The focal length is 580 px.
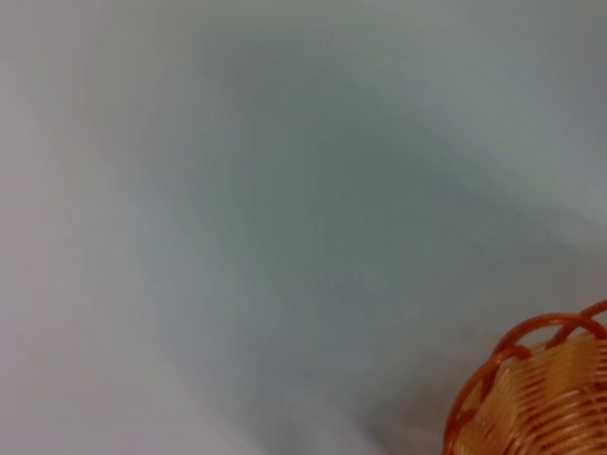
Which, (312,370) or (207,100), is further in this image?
(207,100)

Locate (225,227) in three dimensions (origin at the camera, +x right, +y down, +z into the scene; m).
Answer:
(-0.029, -0.001, 0.231)

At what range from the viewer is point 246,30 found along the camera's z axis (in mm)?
266

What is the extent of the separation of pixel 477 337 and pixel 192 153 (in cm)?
13.6

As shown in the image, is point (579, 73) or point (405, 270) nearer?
point (405, 270)

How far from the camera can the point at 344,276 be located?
0.739ft

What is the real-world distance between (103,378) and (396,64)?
18.0cm

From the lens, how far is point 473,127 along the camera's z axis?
25.2cm

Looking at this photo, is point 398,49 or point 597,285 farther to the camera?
point 398,49

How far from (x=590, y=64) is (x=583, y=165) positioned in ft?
0.17

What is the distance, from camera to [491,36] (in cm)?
27.0

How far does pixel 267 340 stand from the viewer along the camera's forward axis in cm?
21.5

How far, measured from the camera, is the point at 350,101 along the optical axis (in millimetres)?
254

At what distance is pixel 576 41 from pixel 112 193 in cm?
22.0

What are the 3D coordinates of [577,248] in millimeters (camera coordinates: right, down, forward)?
(112, 8, 233)

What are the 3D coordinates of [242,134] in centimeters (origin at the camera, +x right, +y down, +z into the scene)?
(-2.3, -4.1, 24.6)

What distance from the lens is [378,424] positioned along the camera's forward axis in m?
0.21

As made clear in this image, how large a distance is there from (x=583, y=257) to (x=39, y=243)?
21.4 centimetres

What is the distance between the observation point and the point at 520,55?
0.874 feet

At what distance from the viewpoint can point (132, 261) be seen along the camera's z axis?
224mm

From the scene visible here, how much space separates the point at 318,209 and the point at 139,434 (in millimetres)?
107
